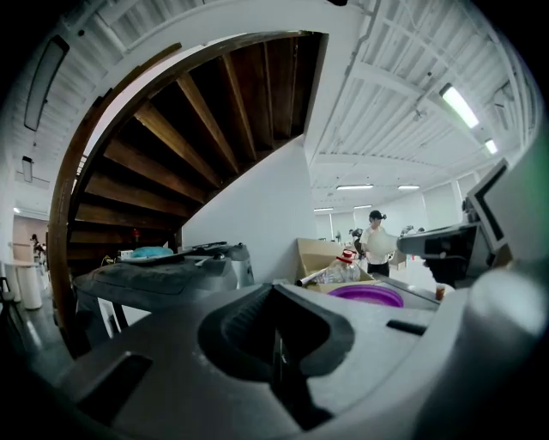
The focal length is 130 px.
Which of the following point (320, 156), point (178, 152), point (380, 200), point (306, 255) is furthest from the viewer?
point (380, 200)

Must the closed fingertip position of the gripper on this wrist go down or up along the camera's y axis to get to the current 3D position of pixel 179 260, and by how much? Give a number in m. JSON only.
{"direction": "down", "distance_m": 0.095}

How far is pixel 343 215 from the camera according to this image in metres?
5.133

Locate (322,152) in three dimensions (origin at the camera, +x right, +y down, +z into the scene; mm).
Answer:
(975, -1281, 2201)

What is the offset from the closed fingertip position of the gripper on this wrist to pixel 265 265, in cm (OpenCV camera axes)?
(-7.9, 47.8, 133.1)

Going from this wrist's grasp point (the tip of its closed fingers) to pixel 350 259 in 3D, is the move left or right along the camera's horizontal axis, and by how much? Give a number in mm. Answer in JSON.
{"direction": "right", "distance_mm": 530}

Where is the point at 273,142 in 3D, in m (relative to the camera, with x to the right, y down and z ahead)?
(0.019, -0.932, 1.414)

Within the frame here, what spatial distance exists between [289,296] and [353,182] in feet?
14.121

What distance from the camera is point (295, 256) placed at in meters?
1.469

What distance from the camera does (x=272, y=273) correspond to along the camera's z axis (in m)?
1.429

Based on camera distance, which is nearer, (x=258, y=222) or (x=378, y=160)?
(x=258, y=222)

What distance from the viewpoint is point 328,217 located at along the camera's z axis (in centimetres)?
528.0

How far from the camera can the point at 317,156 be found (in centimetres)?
220.6

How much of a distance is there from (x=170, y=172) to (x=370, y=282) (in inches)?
66.43

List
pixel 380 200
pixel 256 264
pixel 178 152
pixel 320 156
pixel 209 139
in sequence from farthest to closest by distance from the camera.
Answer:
pixel 380 200 → pixel 320 156 → pixel 256 264 → pixel 209 139 → pixel 178 152

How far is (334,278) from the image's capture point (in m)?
0.852

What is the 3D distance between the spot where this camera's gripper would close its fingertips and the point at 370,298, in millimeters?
305

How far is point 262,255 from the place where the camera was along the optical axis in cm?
145.5

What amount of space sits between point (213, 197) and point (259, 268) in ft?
3.327

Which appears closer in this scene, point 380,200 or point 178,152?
point 178,152

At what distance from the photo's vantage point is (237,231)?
58.15 inches

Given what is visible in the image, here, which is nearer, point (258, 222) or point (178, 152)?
point (178, 152)

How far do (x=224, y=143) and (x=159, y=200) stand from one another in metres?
0.811

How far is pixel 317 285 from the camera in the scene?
2.385 feet

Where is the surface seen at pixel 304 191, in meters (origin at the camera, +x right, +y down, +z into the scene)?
(0.403, -0.357, 1.560)

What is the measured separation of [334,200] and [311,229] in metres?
3.681

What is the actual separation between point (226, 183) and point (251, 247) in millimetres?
816
